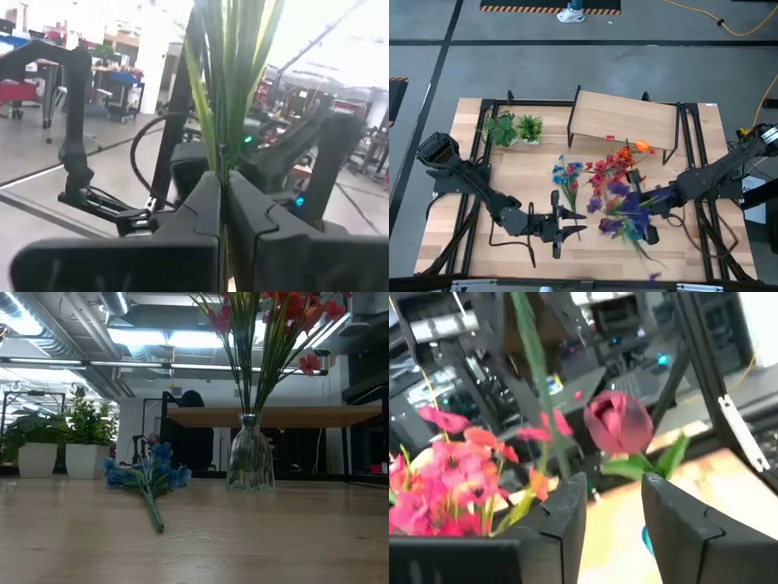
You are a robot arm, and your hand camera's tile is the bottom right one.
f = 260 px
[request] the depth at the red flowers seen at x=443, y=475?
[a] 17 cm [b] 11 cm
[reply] a
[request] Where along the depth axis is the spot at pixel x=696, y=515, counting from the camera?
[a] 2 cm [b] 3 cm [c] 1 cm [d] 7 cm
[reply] d
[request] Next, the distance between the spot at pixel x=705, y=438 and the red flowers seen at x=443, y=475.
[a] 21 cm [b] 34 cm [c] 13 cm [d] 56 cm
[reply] d
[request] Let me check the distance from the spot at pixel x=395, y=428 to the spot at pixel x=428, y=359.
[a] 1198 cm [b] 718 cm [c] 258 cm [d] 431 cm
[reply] d
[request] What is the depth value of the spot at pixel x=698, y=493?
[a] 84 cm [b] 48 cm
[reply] b
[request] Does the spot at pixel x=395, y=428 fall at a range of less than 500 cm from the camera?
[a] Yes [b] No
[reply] a
